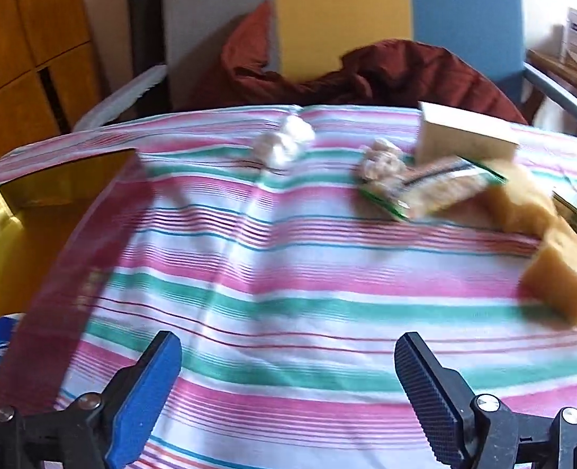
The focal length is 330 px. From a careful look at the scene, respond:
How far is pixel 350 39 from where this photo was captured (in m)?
0.775

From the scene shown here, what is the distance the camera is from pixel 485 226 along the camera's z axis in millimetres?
230

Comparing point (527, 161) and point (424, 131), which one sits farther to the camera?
point (527, 161)

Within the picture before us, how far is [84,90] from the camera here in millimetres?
1061

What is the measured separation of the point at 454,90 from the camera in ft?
1.594

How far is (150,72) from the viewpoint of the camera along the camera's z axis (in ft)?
2.791

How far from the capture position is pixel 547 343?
14.9cm

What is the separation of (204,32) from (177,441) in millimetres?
1020

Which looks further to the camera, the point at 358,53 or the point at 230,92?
the point at 230,92

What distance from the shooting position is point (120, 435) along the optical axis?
0.060m

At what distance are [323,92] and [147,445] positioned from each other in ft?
2.217

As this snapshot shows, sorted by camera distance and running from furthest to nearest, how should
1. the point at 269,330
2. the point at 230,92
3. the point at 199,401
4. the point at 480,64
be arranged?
the point at 480,64, the point at 230,92, the point at 269,330, the point at 199,401

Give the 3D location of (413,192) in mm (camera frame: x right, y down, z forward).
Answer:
(89, -30, 218)

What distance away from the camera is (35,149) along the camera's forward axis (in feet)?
1.711

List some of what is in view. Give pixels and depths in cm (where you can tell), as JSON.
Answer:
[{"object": "snack packet", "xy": [435, 183], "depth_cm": 22.0}, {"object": "blue tissue pack", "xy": [0, 347]}, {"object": "gold tin box", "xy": [25, 188], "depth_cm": 31.6}, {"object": "cream box", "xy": [465, 135], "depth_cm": 25.4}, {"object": "dark red cloth", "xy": [385, 80], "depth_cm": 52.9}]

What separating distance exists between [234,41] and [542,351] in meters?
0.828

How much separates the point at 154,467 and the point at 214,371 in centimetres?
6.5

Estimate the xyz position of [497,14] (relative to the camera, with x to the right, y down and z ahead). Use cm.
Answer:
(60.4, -64.7, 63.3)
